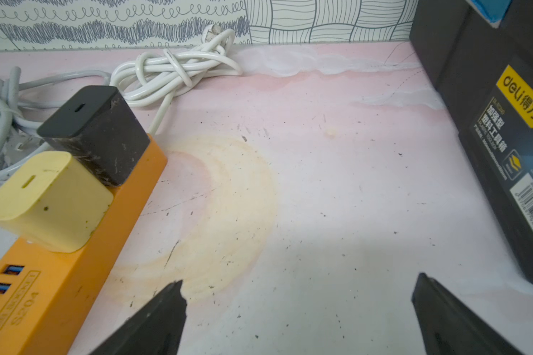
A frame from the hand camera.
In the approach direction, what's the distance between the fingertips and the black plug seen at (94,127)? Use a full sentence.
Counting only the direction the gripper points, the black plug seen at (94,127) is ahead of the jaw tips by 84 millimetres.
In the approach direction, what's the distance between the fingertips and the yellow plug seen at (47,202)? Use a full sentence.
Counting only the direction the gripper points, the yellow plug seen at (47,202) is ahead of the jaw tips by 44 millimetres.
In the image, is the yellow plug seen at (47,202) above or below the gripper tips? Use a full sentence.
In the image, the yellow plug seen at (47,202) is above the gripper tips.
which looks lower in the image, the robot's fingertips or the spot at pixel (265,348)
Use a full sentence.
The spot at pixel (265,348) is lower in the image.
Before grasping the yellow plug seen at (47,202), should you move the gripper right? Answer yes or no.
no
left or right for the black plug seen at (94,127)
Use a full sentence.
For alignment with the black plug seen at (94,127), the direction of travel is left.
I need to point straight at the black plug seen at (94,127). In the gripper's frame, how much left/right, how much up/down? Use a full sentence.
To line the gripper up with the black plug seen at (94,127) in its own frame, it should move 133 millimetres left and 34 millimetres up.
